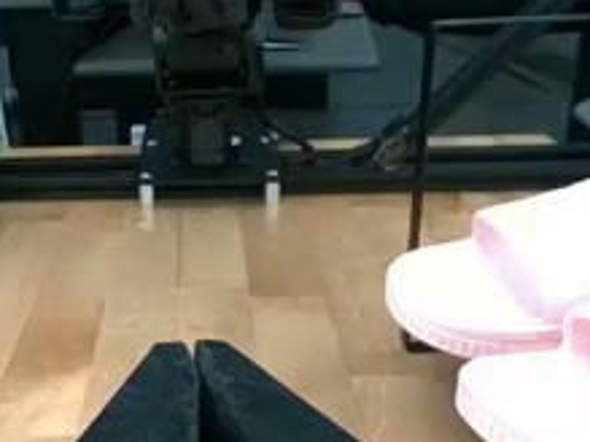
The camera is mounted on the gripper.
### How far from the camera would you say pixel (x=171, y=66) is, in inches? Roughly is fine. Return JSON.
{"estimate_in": 28}

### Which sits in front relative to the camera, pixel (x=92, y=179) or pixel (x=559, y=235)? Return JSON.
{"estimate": "pixel (x=559, y=235)"}

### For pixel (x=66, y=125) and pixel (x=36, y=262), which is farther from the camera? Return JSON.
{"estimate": "pixel (x=66, y=125)"}

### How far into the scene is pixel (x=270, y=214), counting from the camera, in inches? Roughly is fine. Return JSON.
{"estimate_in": 28}

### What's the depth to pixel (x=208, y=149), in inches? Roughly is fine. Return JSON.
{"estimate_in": 30}

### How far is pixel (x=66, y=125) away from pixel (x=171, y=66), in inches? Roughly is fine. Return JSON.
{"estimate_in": 16}

